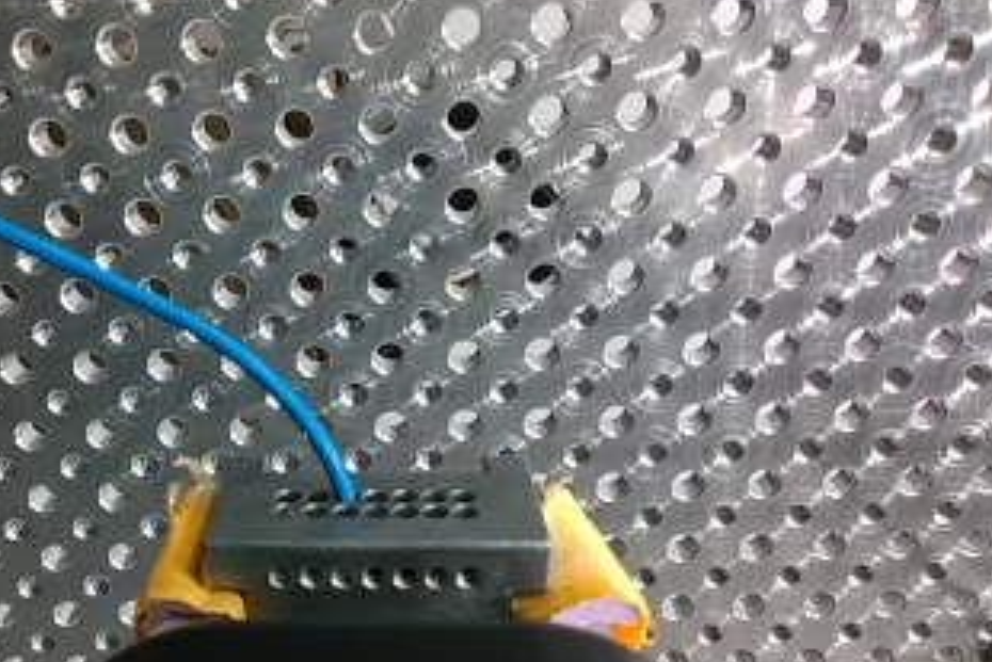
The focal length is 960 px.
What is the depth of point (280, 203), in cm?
23.9
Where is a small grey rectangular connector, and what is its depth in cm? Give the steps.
Position in the image: (424, 551)
Edges: (206, 538), (548, 538)
Size in the image = 548 - 206 = 342 px
Actual size ≈ 4.3 cm
Depth = focal length * actual size / size in the image = 960 * 4.3 / 342 = 12.1 cm
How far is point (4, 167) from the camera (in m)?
0.238
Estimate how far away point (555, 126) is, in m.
0.229
